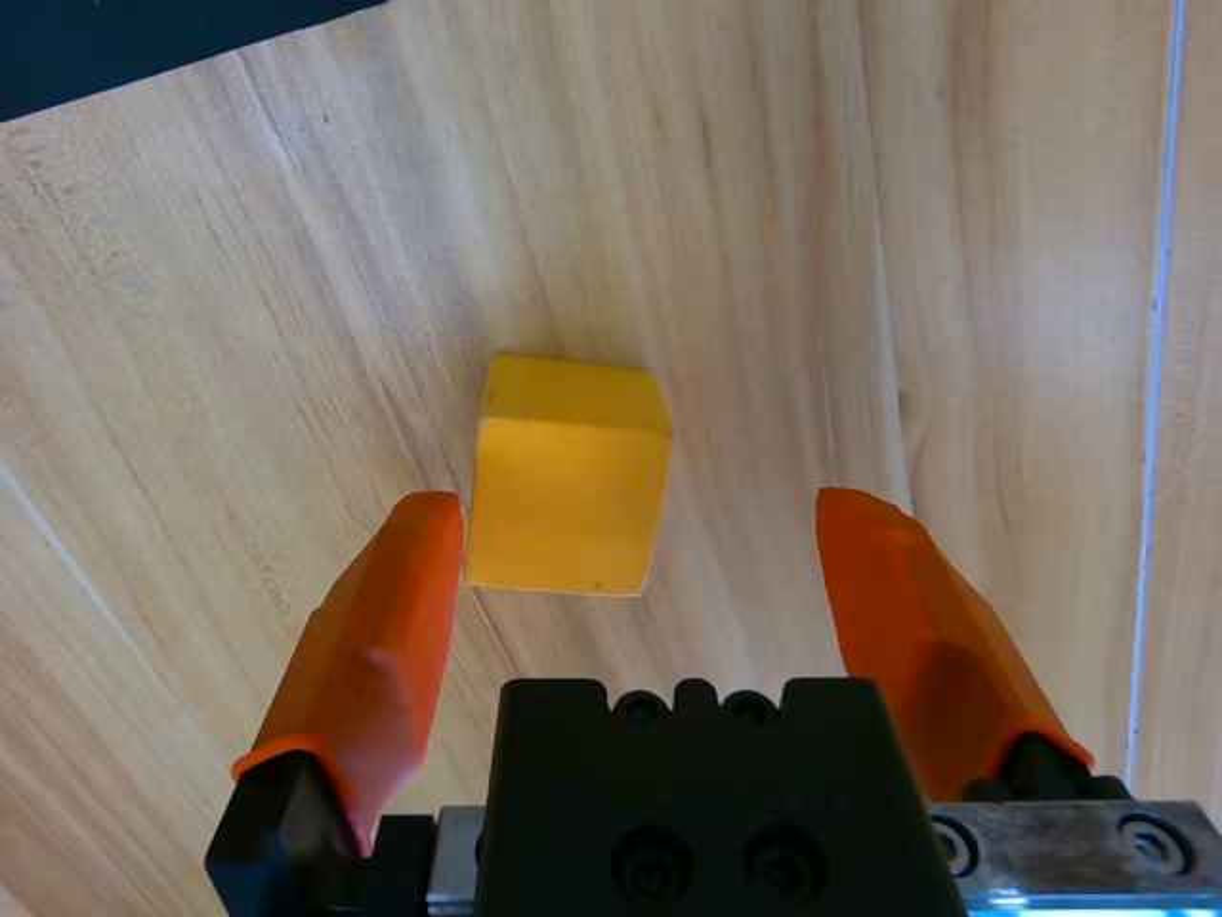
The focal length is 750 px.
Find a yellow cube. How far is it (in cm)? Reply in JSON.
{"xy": [569, 476], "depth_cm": 15.2}
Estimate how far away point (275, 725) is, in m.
0.092
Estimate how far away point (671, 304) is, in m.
0.175
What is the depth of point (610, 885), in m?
0.063
